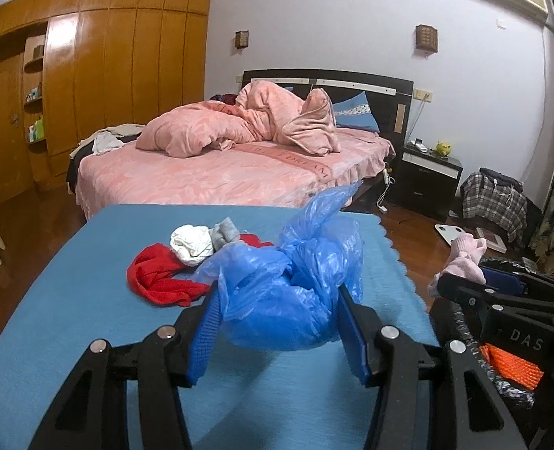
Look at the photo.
1. Please report the distance between the lens and pixel (219, 135). Use cm. A rough figure will do.
Approx. 99 centimeters
2. Need depth of pixel (87, 144) from the camera. Use cm. A rough figure will do.
Approx. 112 centimeters
3. What's the distance between pixel (425, 80) and pixel (212, 130)? Use cm. A rough figure will do.
Approx. 183 centimeters
4. Please report the distance between the lens and pixel (309, 330). Use cm. A rough figure will do.
Approx. 10 centimeters
5. For this image, is the camera closer to pixel (212, 130) or not, when compared with pixel (217, 324)?
No
6. How far off is pixel (217, 324) from pixel (87, 144)? Use cm. A rough figure will do.
Approx. 165 centimeters
7. Please report the distance between the lens and pixel (226, 141). Use cm. A rough figure will do.
Approx. 107 centimeters
8. Work out how far pixel (219, 135) is from pixel (226, 141). Use cm. A rough figure will do.
Approx. 8 centimeters
